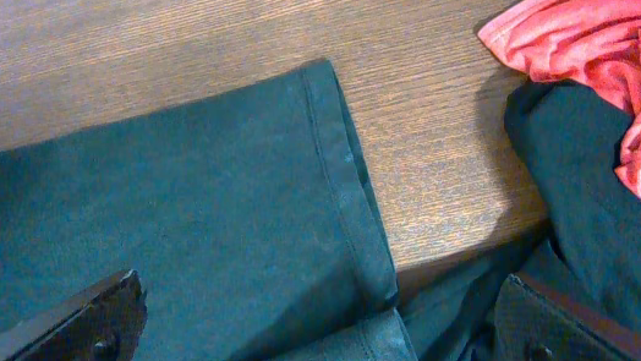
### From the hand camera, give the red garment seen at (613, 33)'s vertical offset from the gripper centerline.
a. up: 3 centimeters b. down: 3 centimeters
a

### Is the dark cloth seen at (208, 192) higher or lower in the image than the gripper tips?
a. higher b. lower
a

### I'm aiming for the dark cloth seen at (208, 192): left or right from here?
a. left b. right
a

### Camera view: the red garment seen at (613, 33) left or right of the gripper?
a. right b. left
a

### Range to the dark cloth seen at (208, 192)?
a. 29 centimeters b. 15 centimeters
a

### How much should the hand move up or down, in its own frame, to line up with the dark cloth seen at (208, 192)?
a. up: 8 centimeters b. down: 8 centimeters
b

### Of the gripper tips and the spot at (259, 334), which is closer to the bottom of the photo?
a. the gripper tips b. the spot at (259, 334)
b

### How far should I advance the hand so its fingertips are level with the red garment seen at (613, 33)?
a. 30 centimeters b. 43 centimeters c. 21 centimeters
c

